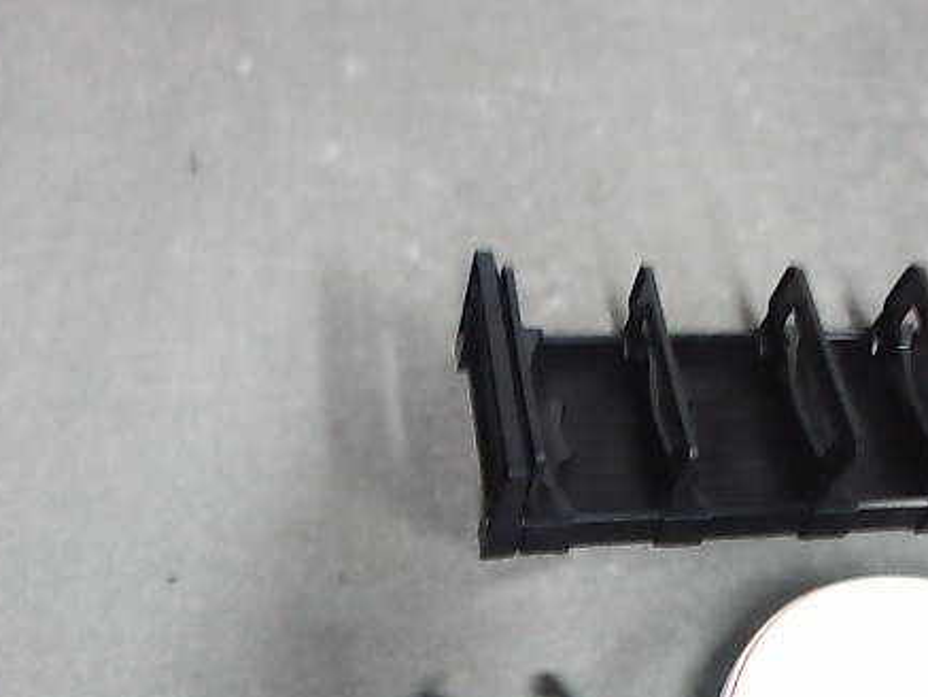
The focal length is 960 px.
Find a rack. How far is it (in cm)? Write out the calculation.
Location: (644, 432)
Edges: (806, 279), (806, 534)
Apparent size = 534 - 279 = 255 px
Physical size ~ 12.1 cm
Depth = focal length * physical size / apparent size = 960 * 12.1 / 255 = 45.6 cm
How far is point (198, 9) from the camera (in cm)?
59.7
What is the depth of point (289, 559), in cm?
43.2
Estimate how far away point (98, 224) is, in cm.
50.8
